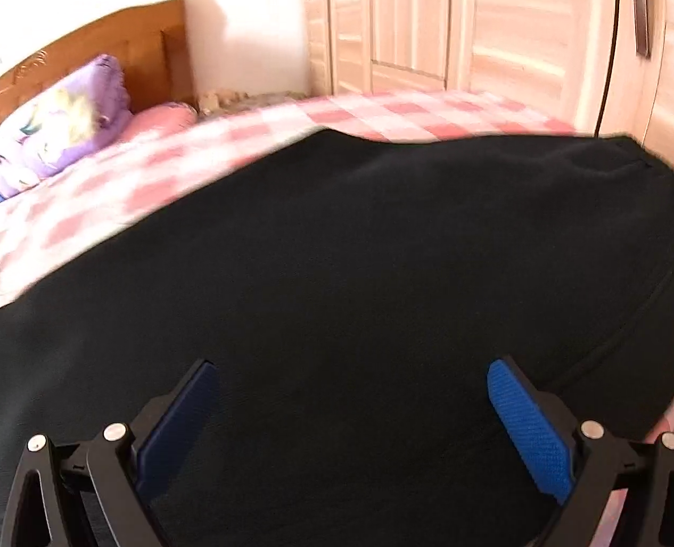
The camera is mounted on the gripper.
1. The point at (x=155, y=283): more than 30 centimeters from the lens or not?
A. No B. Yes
A.
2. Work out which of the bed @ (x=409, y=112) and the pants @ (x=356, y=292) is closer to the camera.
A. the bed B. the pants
B.
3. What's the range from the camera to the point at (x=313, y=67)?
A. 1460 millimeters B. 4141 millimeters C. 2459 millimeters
A.
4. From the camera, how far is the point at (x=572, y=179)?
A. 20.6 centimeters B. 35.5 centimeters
A.
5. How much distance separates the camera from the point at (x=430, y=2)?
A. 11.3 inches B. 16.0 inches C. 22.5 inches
C.
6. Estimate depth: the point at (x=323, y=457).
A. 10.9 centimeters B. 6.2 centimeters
A.
